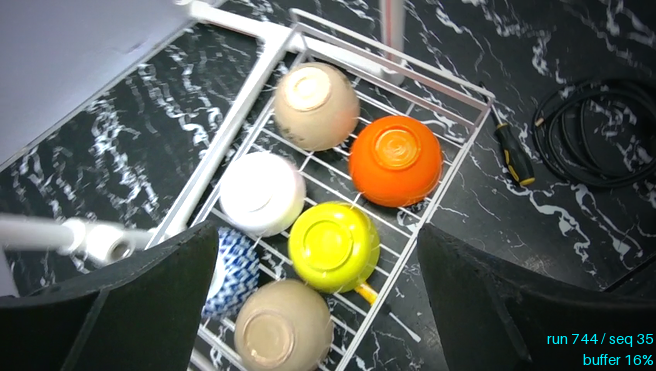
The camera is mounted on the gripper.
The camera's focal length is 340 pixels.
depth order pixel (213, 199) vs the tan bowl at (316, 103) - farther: pixel (213, 199)
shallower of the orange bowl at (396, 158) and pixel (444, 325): pixel (444, 325)
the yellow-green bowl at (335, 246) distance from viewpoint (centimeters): 36.6
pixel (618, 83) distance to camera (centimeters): 43.0
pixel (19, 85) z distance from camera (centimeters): 53.9
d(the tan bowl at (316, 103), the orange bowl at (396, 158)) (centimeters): 11.4
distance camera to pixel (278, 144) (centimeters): 51.2
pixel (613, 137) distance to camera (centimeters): 42.4
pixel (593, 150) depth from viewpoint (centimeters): 42.5
